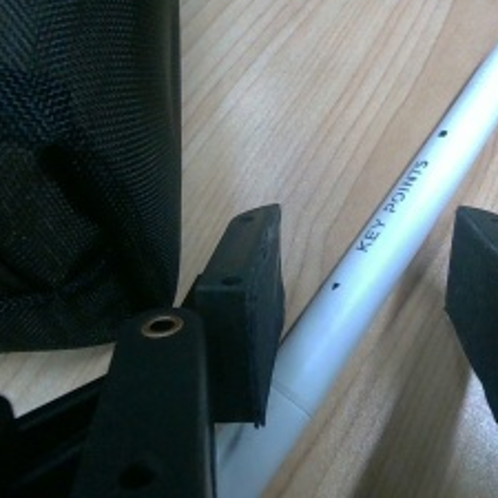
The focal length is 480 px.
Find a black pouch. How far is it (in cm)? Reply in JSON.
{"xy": [18, 58], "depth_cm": 5.7}
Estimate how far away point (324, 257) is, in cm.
11.2
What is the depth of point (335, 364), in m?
0.10
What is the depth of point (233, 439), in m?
0.08
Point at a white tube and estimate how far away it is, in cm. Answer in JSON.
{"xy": [330, 326], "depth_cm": 9.8}
